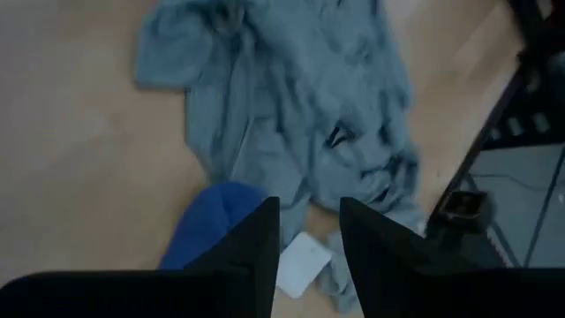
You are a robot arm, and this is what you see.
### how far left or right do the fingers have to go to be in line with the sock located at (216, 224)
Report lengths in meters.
left: 0.059 m

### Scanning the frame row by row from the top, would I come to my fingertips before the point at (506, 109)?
nope

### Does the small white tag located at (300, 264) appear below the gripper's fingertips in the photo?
yep

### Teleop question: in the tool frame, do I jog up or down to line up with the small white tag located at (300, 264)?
down

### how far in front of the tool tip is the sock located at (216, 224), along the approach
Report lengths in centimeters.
roughly 8.1 cm

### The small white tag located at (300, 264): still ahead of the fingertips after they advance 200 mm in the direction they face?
nope

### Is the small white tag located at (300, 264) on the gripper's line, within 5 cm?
nope

